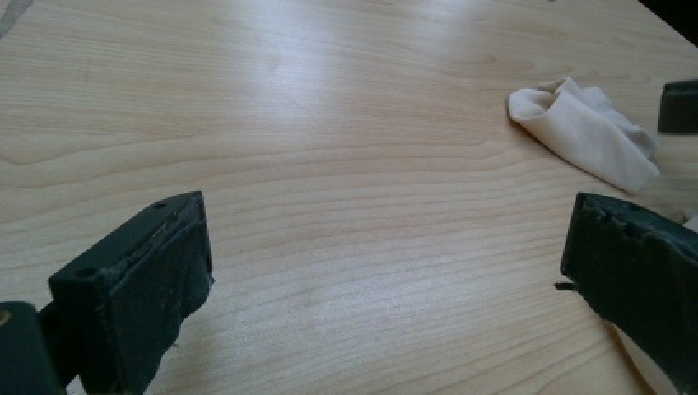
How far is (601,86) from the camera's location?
32.1 cm

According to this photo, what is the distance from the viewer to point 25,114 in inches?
5.45

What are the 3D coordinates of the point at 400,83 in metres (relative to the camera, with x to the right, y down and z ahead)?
(0.033, -0.073, 0.227)

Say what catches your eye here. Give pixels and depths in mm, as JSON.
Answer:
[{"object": "crumpled cloth", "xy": [588, 137], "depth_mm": 234}]

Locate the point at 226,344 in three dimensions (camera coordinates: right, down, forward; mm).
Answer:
(-39, 47, 113)

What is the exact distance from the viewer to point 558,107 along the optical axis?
0.758 feet

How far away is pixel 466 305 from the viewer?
14.7 centimetres

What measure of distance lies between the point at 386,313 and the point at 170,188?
96 mm

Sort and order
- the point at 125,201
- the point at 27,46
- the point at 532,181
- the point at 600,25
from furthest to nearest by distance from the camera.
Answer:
the point at 600,25 > the point at 532,181 > the point at 27,46 > the point at 125,201

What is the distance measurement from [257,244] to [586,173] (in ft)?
0.706

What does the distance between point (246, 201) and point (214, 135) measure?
3.8 centimetres

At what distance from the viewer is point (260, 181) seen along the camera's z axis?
0.500 ft

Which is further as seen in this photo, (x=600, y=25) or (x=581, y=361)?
(x=600, y=25)

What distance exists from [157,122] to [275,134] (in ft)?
0.167

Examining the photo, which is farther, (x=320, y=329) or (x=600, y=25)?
(x=600, y=25)

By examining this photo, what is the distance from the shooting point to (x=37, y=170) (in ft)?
0.417

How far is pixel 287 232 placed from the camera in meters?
0.142

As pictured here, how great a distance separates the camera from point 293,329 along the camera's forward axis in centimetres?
12.1
